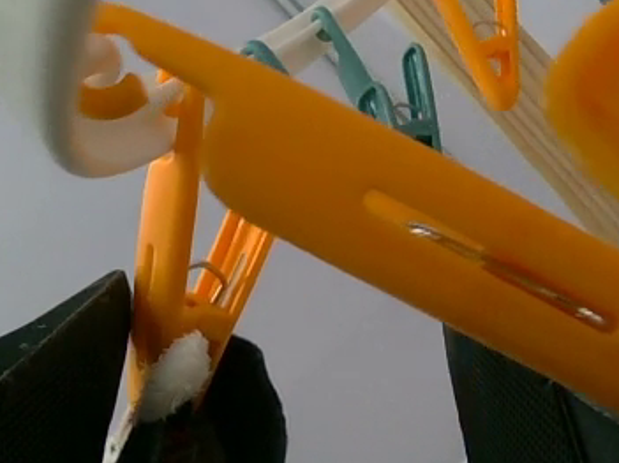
Query: Guess how far pixel x=556, y=421 is from the lens. Use millimetres. Number only.
Result: 86
Query: Depth-wise, pixel x=214, y=337 or pixel x=424, y=208: which comes first?
Result: pixel x=424, y=208
Query: So how far is pixel x=350, y=242 from pixel x=221, y=69? Use millimetres. Number only.
Result: 23
Query: What is the distance between the camera and pixel x=350, y=242? Use millimetres. Number only.
Result: 73
Query: What's the distance between pixel x=556, y=421 and pixel x=214, y=337? Use millimetres. Number only.
Result: 63
Query: Is pixel x=452, y=440 or pixel x=221, y=69 the nearer one?
Result: pixel x=221, y=69
